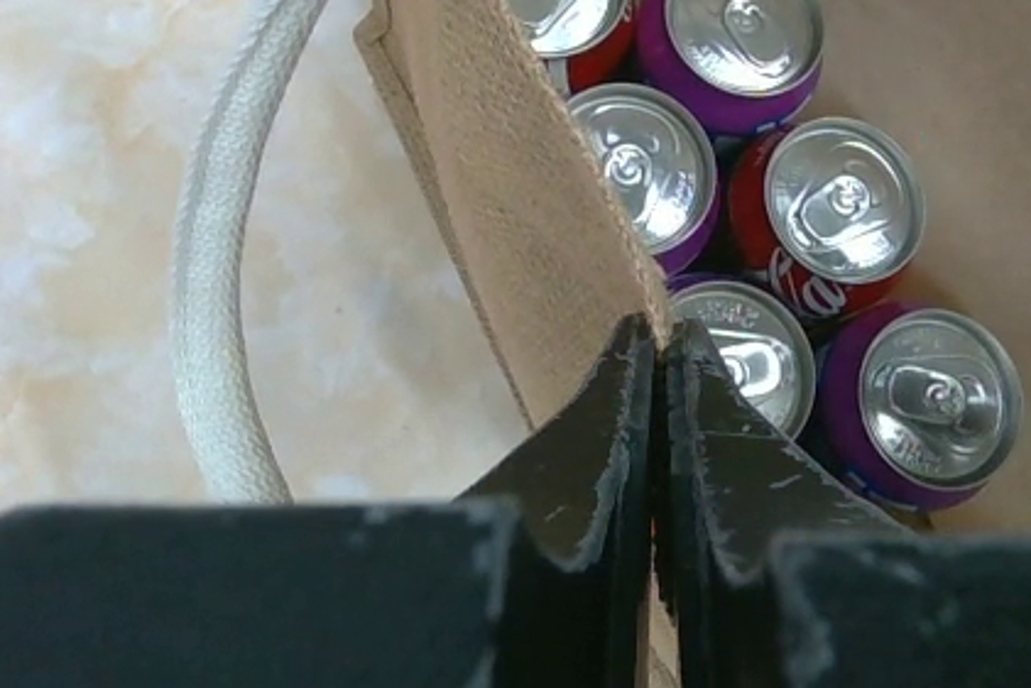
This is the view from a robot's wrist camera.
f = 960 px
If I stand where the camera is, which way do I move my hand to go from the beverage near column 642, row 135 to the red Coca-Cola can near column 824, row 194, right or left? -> Right.
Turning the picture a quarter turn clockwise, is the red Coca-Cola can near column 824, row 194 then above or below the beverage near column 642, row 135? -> Below.
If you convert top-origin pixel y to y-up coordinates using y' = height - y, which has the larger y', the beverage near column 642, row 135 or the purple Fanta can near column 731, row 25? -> The purple Fanta can.
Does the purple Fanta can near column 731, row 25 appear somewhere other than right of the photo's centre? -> No.
